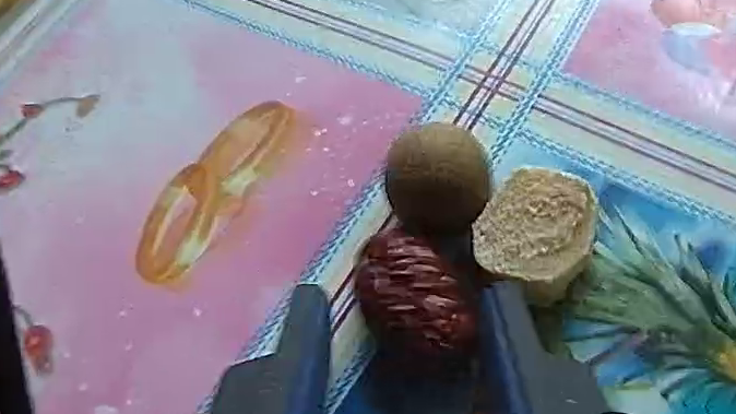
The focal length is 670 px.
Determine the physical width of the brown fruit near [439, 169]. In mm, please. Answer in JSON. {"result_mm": 20}
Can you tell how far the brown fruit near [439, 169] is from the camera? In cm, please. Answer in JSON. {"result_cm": 13}
